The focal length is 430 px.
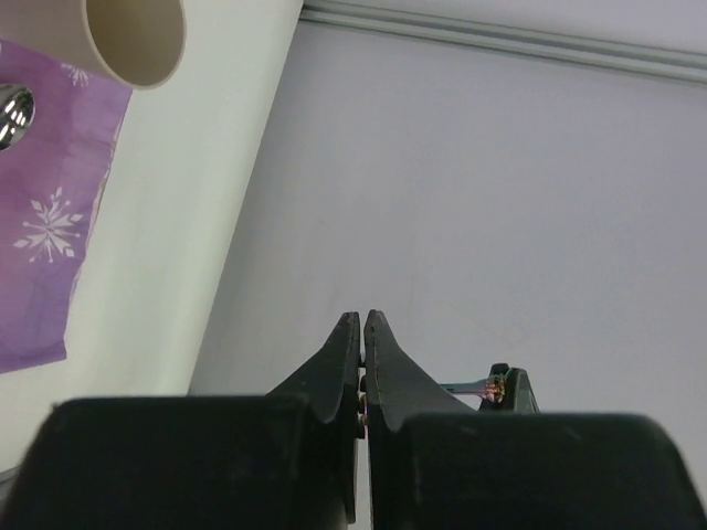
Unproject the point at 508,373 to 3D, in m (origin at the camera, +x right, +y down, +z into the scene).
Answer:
(0.088, 0.064, 0.254)

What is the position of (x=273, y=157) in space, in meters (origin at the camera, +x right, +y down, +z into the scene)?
(-0.148, -0.187, 0.744)

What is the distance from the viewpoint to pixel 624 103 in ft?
2.042

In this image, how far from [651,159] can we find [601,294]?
8.10 inches

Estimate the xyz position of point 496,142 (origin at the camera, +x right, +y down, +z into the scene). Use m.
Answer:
(0.211, -0.189, 0.661)

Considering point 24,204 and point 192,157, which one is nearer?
point 24,204

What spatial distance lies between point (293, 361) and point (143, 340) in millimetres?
237

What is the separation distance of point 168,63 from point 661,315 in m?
0.667

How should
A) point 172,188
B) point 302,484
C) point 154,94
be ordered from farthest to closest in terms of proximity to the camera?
point 172,188 > point 154,94 > point 302,484

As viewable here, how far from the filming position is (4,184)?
350 mm

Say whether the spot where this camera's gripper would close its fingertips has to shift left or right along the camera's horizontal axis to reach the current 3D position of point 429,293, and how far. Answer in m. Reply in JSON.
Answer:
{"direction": "right", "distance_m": 0.107}

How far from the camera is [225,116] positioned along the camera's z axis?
60.4cm

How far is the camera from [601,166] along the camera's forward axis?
2.051 ft

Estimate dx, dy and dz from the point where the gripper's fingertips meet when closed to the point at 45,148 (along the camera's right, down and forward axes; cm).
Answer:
(-27.5, -12.2, 22.4)

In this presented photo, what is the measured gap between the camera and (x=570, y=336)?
2.034ft

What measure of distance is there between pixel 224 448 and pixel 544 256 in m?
0.667

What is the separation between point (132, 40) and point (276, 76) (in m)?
0.397

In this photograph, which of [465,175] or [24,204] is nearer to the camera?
[24,204]

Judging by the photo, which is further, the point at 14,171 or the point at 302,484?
the point at 14,171

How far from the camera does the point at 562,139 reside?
63.9cm

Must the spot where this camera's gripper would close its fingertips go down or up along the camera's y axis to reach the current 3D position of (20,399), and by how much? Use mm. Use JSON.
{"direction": "down", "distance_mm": 114}

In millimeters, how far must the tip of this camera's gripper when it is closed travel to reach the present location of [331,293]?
561

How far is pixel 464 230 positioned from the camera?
66.4 centimetres

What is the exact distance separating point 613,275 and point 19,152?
704 mm

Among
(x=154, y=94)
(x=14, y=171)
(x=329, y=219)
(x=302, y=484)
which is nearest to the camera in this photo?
(x=302, y=484)

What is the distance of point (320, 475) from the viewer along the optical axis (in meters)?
0.053

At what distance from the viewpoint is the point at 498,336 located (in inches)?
25.31
